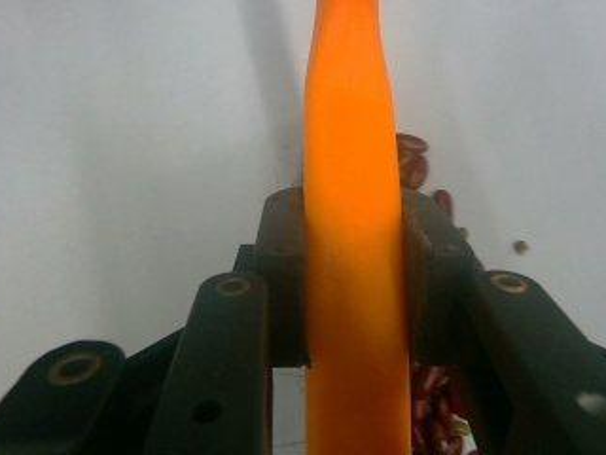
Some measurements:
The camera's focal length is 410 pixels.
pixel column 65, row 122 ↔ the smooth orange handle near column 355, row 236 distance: 14.4 cm
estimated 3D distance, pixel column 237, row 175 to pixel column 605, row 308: 14.9 cm
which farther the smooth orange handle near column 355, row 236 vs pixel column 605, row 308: pixel column 605, row 308
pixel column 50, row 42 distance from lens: 17.6 cm
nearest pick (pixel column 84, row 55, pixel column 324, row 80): pixel column 324, row 80
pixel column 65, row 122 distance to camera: 16.9 cm
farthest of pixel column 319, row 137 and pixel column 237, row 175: pixel column 237, row 175
